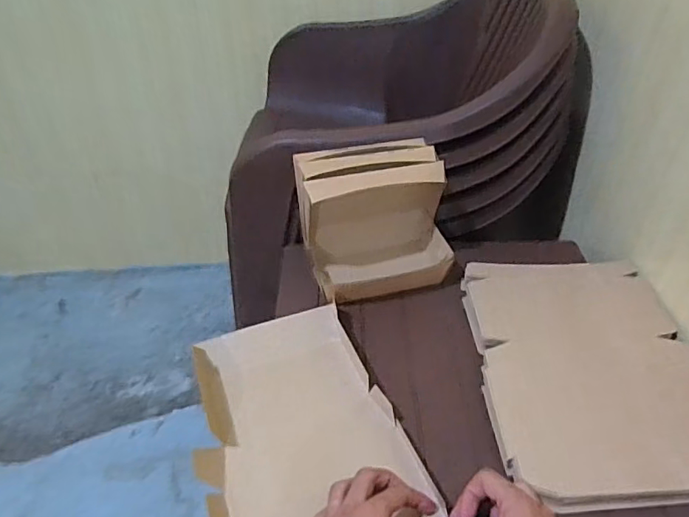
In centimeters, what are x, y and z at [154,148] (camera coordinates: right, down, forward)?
(-50.6, -29.6, 146.2)

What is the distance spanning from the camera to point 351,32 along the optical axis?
45.43 inches

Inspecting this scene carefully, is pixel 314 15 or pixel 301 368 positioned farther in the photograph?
pixel 314 15

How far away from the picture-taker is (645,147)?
0.69 metres

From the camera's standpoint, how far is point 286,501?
1.666ft

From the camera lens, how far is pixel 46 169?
1480 millimetres

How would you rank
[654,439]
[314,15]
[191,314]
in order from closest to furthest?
[654,439] < [314,15] < [191,314]

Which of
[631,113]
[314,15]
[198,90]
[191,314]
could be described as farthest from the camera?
[191,314]

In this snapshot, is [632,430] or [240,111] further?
[240,111]

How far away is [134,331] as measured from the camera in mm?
1468

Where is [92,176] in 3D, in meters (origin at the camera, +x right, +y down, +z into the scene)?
(-0.673, -0.219, 1.474)

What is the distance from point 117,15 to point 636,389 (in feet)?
4.21

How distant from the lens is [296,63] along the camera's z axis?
1.18 meters

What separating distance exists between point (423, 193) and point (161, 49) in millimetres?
859

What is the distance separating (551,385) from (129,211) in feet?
4.39

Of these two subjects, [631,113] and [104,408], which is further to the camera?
[104,408]

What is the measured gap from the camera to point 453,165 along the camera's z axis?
0.77 metres

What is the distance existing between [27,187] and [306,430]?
1316 mm

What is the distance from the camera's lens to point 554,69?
72.7 centimetres

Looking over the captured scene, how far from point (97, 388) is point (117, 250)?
0.47 m

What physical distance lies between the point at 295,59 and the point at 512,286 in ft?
2.50

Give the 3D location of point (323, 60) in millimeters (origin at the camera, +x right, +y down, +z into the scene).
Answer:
(-45, -436, 1177)

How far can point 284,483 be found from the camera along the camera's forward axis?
1.715 feet
